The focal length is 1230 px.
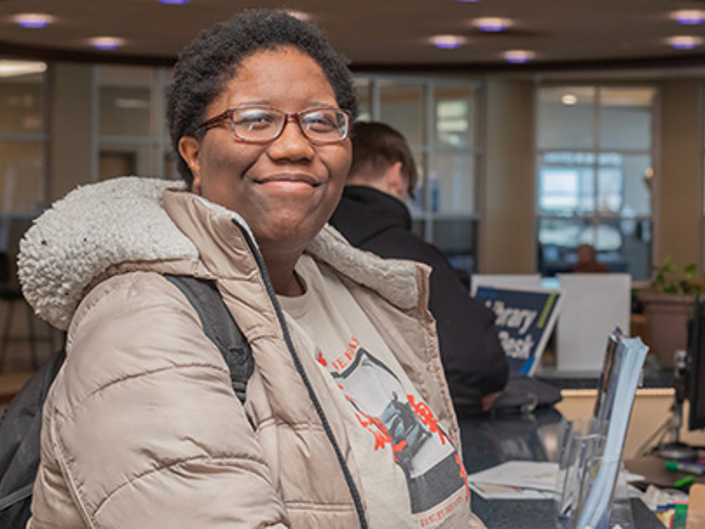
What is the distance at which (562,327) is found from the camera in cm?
442

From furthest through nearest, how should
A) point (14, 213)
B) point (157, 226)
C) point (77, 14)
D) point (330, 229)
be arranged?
point (14, 213)
point (77, 14)
point (330, 229)
point (157, 226)

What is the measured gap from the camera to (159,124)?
13773 millimetres

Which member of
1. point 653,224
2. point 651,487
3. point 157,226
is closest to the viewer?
point 157,226

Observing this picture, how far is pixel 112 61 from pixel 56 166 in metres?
1.46

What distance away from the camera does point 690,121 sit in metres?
15.4

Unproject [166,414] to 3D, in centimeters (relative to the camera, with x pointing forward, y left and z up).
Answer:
(107, 16, -13)

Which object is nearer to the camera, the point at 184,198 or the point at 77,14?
the point at 184,198

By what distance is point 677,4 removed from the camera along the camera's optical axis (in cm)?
848

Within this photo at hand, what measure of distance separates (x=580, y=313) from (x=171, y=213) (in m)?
3.28

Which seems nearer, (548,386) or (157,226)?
(157,226)

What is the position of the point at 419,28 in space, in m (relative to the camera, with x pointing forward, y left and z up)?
(10.02, -0.55, 1.92)

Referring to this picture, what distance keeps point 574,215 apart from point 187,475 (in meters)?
15.2

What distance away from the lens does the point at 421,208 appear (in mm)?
15101

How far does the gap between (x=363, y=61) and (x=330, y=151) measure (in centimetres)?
1144

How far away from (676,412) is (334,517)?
2540 mm

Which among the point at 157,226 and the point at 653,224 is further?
the point at 653,224

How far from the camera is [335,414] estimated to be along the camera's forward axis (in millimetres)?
1290

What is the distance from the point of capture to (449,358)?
10.3 ft

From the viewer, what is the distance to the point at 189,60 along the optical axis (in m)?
1.41

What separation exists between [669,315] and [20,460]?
3636 millimetres

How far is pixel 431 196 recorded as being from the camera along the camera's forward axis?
15.2 m

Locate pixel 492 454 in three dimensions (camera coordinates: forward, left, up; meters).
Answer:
(2.91, -0.33, -0.45)
